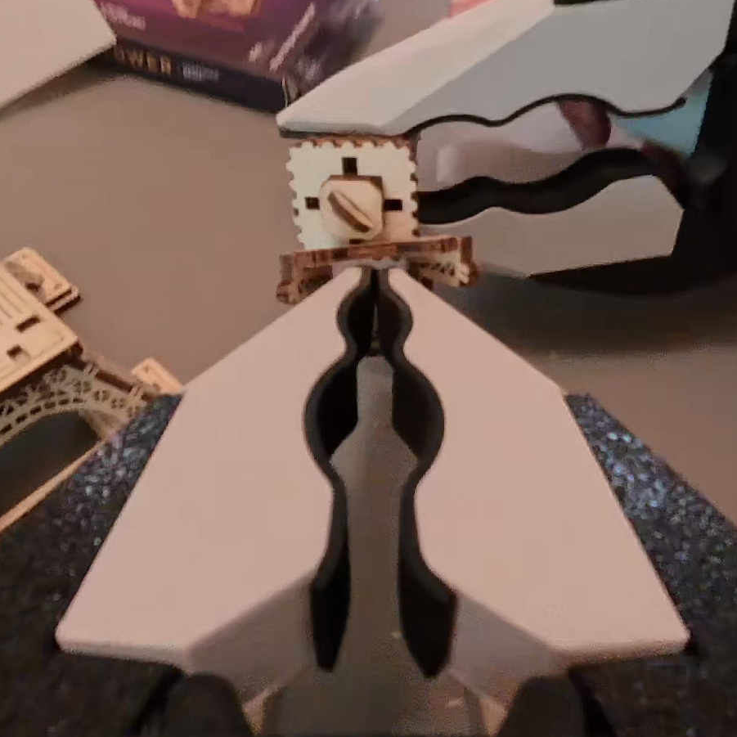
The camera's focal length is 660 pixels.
the spot at pixel (529, 483) z distance from camera (metres) ... 0.083
depth of the purple box seen at (213, 16) (metres) ... 0.266
d(the spot at pixel (631, 343), the purple box seen at (213, 16)) (metres) ... 0.208
closer one (the spot at pixel (631, 343), the spot at pixel (650, 656)) ... spot at pixel (650, 656)
the spot at pixel (367, 594) minus the spot at pixel (463, 468) depth (metres) ... 0.083
nearest to cam (the spot at pixel (667, 520)|the spot at pixel (424, 278)) ... spot at pixel (667, 520)
